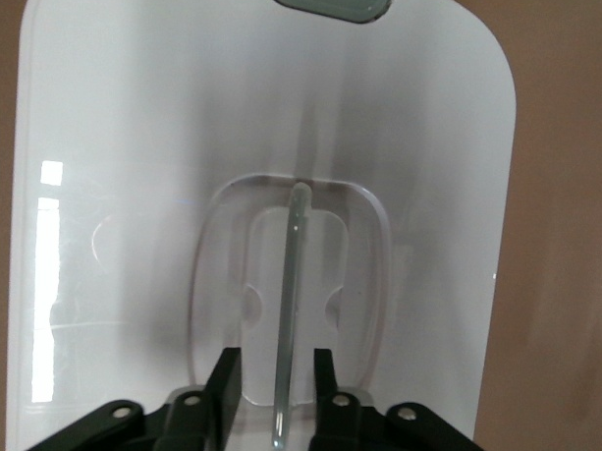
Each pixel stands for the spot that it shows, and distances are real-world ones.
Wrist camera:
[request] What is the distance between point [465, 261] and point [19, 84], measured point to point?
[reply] 227 millimetres
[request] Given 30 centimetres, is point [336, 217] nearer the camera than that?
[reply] yep
